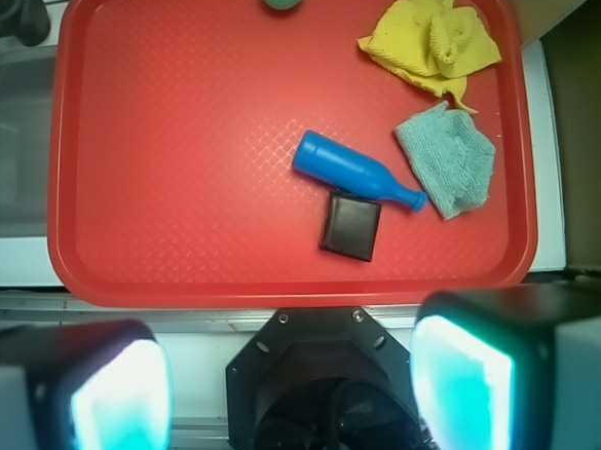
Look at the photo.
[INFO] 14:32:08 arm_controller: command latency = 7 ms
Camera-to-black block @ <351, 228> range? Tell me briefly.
27.5 cm.

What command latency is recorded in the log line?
7 ms

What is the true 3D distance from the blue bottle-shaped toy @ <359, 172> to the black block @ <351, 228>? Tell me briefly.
Approximately 4.6 cm.

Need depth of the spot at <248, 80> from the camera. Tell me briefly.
It's roughly 29.1 cm from the lens.

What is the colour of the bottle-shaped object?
Blue

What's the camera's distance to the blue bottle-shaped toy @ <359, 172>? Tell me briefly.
Roughly 26.6 cm from the viewpoint.

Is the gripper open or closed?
The gripper is open.

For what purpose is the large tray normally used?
A tray is normally used for holding or carrying items.

